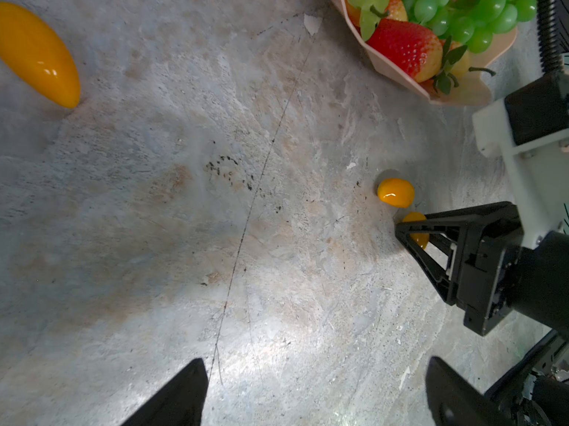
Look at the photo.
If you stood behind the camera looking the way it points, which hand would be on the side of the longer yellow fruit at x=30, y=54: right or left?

left

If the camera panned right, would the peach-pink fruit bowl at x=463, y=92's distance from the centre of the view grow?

no

